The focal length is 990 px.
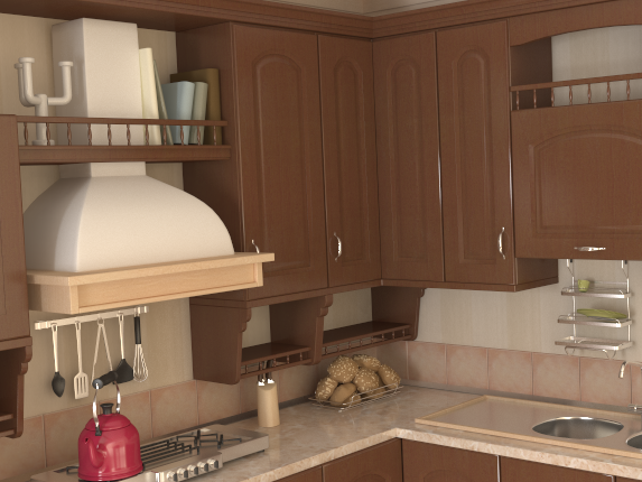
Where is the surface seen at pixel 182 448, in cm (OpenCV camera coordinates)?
(-43, 64, 310)

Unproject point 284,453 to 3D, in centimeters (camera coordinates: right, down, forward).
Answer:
(-12, 68, 321)

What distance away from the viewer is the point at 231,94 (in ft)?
10.8

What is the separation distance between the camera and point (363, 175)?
3763 mm

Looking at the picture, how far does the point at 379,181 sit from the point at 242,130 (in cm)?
71

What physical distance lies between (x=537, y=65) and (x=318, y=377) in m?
1.50

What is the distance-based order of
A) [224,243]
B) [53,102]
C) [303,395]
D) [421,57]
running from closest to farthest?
[53,102], [224,243], [421,57], [303,395]

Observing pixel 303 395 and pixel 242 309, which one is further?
pixel 303 395

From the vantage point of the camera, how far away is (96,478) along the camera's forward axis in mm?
2810

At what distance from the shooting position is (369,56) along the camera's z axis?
3.77 meters

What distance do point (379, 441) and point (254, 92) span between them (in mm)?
1256

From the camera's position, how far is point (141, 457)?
10.1 feet

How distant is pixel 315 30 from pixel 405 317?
4.19 feet

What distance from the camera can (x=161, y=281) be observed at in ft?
9.63

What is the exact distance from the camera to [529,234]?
11.1ft

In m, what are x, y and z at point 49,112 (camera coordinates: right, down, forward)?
(-0.84, -0.40, 3.13)

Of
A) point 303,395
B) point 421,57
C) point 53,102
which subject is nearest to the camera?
point 53,102

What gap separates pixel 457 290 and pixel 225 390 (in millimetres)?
1013

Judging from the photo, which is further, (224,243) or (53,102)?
(224,243)

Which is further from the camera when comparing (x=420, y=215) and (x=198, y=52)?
(x=420, y=215)

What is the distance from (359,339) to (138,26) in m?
1.44

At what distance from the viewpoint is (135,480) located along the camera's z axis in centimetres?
286

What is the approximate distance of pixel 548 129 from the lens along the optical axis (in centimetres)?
330
